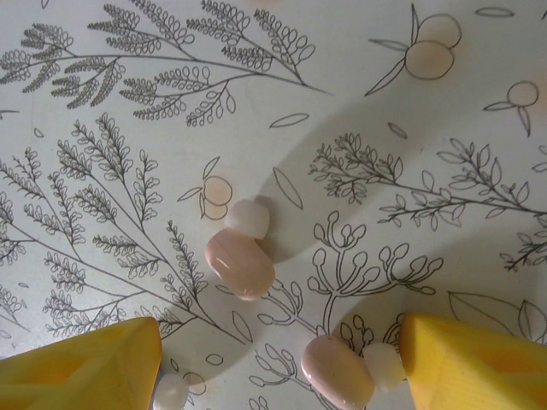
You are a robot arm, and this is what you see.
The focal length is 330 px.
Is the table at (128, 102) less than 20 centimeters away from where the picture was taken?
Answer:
yes
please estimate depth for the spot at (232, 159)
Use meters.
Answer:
approximately 0.098 meters
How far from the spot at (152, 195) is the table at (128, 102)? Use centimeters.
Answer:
approximately 3.0 centimeters
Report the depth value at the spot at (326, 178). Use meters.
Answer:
approximately 0.092 meters
